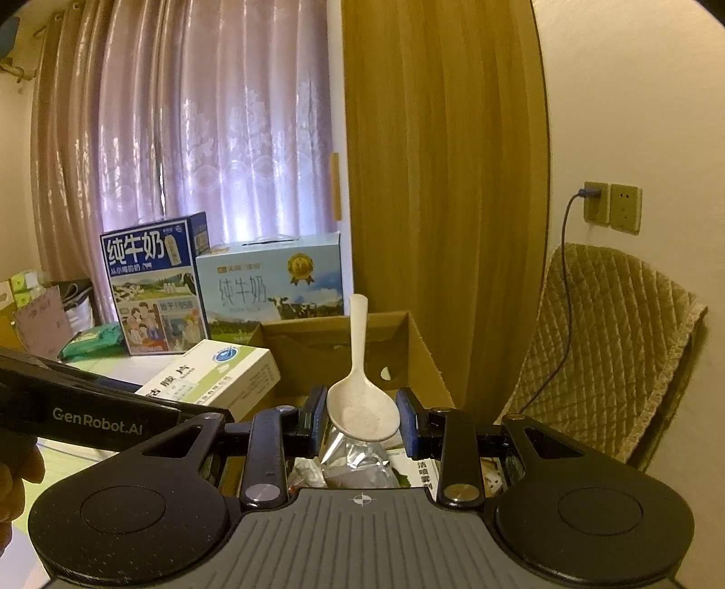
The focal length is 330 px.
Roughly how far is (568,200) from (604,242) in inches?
6.06

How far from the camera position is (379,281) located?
744 mm

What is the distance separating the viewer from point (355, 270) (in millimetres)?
730

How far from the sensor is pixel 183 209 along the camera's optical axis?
1.337 meters

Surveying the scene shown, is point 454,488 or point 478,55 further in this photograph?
point 478,55

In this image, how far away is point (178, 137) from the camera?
1218 millimetres

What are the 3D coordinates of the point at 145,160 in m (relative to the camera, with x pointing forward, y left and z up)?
(1.207, 0.975, 0.676)

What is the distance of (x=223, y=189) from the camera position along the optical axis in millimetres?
1356

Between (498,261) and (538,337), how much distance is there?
0.205 metres

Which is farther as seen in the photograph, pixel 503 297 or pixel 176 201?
pixel 176 201

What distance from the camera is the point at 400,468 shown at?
320mm

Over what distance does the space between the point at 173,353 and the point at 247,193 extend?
3.123 ft

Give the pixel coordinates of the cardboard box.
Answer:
(422, 354)

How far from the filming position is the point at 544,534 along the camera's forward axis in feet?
0.132

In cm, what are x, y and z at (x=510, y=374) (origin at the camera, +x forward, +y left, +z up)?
(89.2, -42.9, -18.7)

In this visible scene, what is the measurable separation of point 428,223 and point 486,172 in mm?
185

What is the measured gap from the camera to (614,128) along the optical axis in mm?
451

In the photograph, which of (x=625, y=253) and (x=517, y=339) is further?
(x=517, y=339)

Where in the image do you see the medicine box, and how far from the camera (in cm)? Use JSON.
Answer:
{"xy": [218, 374], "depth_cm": 18.5}

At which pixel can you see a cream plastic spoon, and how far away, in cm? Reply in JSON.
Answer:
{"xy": [358, 390], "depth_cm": 14.9}
